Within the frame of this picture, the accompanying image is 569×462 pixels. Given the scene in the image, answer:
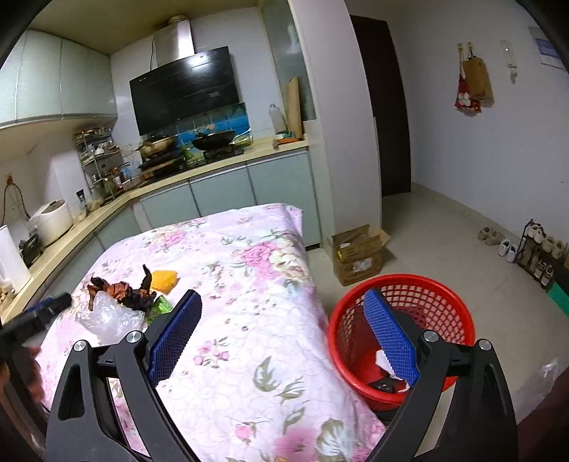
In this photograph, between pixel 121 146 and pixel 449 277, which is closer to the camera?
pixel 449 277

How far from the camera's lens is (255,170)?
4.116ft

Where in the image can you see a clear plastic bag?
(106,316)

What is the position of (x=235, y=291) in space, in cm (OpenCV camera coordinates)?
(-7.5, 9.3, 33.4)

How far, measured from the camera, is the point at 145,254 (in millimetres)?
514

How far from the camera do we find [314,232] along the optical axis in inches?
60.15

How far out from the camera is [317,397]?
0.17m

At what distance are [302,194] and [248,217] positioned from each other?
2.776 feet

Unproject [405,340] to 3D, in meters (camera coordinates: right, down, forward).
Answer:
(0.047, 0.041, 0.067)

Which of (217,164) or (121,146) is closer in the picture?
(217,164)

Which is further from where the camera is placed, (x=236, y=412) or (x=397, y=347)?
(x=236, y=412)

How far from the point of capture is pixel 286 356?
218 millimetres

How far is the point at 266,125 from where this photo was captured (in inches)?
64.59

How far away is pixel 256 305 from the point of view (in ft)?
0.98

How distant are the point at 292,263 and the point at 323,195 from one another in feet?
3.10

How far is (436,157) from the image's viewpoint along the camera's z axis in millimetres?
1687

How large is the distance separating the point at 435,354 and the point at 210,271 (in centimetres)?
39.3

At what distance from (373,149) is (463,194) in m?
1.28

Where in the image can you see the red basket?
(437, 295)

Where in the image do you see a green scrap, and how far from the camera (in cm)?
[162,305], 28.7 cm
